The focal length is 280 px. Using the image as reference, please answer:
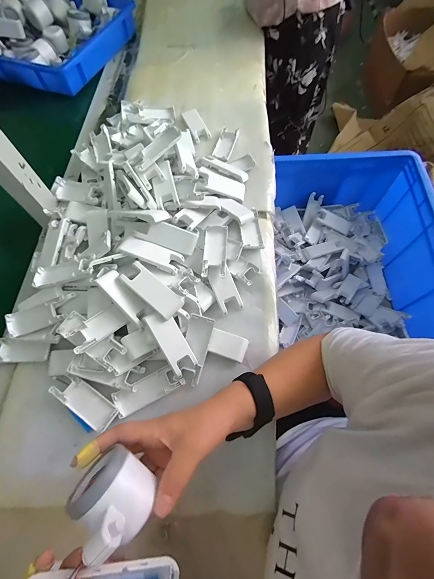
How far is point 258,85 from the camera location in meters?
0.694

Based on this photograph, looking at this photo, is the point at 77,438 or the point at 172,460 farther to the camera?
the point at 77,438

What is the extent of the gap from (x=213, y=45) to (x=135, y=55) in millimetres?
214

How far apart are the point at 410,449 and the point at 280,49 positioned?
100.1 centimetres

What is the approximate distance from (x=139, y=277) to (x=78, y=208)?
203 mm

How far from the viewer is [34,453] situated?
394mm

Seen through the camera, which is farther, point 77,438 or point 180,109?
point 180,109

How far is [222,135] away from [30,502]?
0.728 meters

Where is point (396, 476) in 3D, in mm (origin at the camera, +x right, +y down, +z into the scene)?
(133, 138, 208)

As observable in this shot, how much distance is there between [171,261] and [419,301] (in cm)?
56.2

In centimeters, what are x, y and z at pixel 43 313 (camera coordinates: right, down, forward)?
(-26.8, 3.7, 43.3)

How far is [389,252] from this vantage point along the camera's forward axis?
2.447 feet

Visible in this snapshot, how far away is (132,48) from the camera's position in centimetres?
78.0

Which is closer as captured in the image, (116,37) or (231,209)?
(231,209)

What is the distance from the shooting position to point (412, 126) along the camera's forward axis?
1136 mm

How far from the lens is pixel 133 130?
1.995ft

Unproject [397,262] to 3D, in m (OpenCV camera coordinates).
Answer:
(0.461, -0.070, 0.719)

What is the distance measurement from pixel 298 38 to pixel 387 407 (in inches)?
37.50

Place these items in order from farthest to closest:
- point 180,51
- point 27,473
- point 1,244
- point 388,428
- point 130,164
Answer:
point 1,244 > point 180,51 > point 130,164 > point 27,473 > point 388,428

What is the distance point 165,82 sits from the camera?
0.698 m

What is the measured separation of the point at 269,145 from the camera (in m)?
0.622

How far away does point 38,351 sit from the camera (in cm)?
43.3

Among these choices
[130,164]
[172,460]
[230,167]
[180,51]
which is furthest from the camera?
[180,51]
